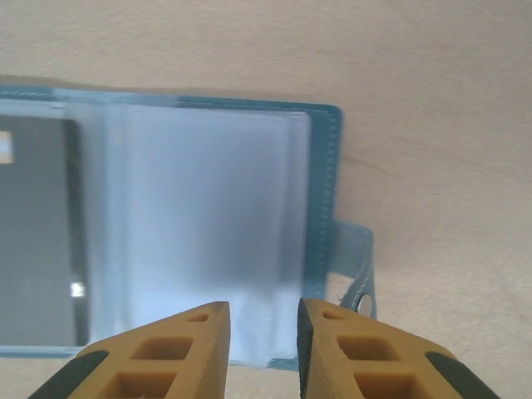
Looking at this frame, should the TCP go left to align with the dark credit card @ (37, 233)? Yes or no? yes
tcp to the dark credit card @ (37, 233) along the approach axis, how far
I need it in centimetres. 3.1
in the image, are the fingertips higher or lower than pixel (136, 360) higher
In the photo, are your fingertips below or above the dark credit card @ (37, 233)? below
